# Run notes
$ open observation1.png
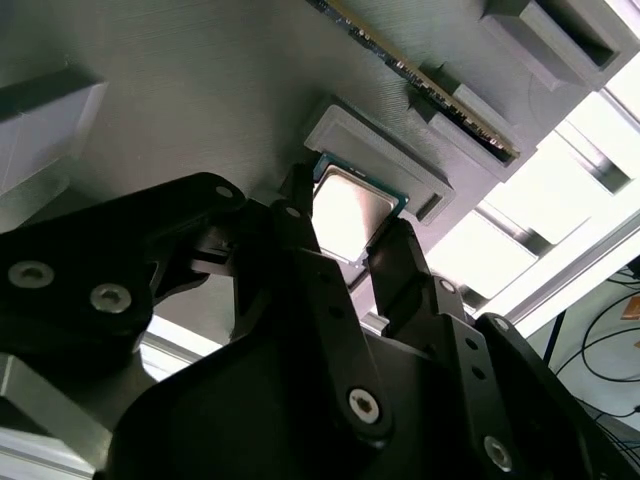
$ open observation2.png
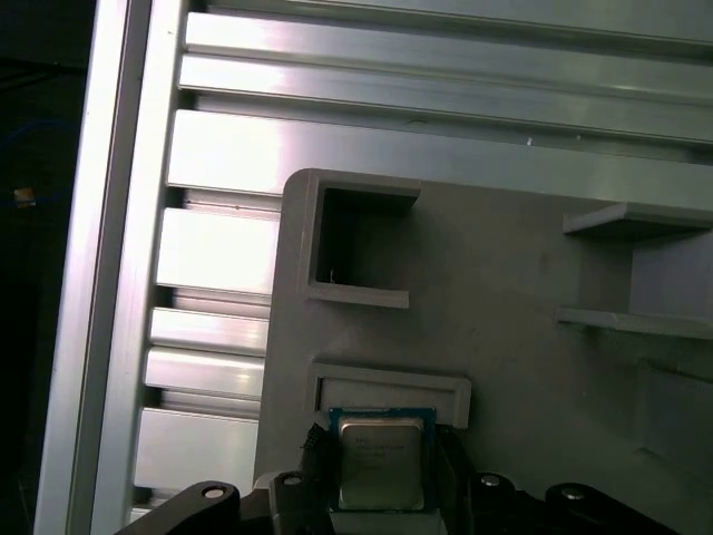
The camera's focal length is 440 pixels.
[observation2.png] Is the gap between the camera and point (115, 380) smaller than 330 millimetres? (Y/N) Y
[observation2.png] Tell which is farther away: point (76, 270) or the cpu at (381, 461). Point (76, 270)
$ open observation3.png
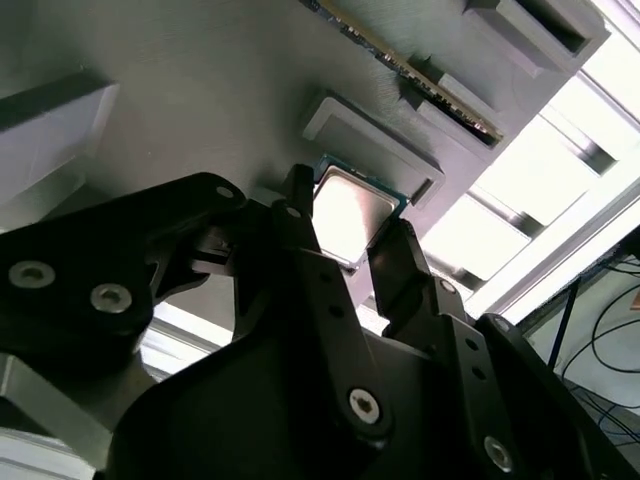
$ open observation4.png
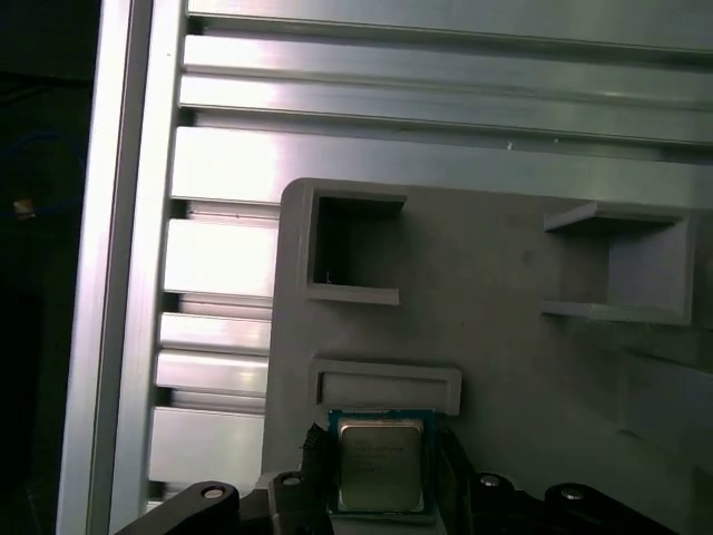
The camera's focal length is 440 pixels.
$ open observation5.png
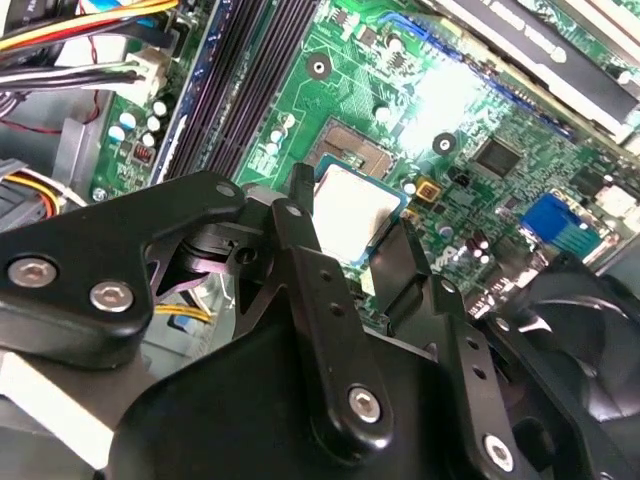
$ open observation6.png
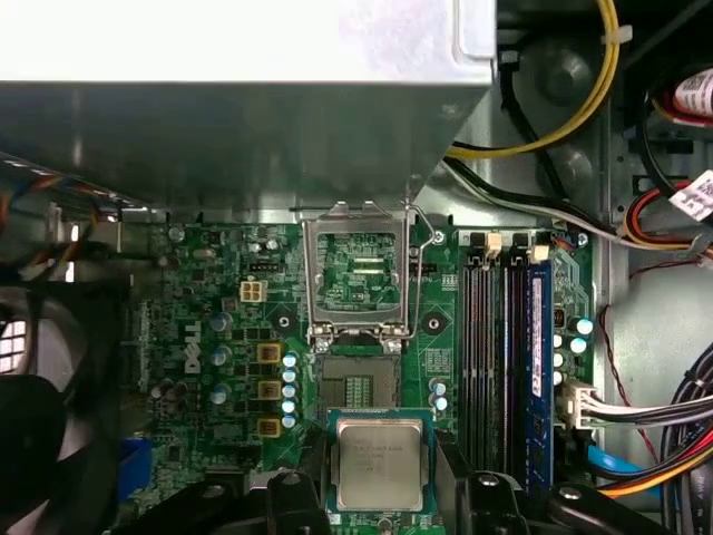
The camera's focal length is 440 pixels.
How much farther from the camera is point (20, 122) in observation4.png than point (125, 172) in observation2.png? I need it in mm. 875 millimetres
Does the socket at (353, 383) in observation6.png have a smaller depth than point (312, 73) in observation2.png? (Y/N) N
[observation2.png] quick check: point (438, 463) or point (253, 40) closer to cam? Point (438, 463)
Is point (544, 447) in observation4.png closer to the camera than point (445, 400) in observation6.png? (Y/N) Y
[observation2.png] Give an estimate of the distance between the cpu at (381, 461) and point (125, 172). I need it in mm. 150 millimetres
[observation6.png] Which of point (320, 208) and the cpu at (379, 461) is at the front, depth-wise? The cpu at (379, 461)
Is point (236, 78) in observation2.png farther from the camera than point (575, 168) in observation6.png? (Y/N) N
